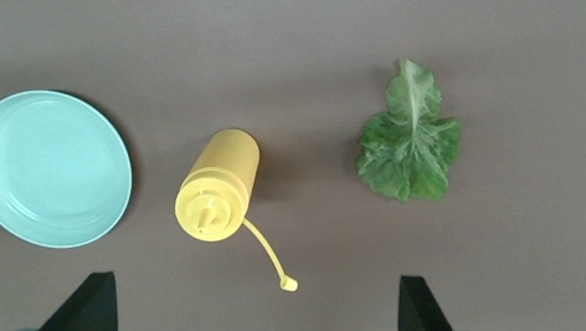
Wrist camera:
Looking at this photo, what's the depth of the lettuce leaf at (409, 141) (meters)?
0.554 meters.
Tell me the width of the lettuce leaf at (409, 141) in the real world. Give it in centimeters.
10.9 centimeters.
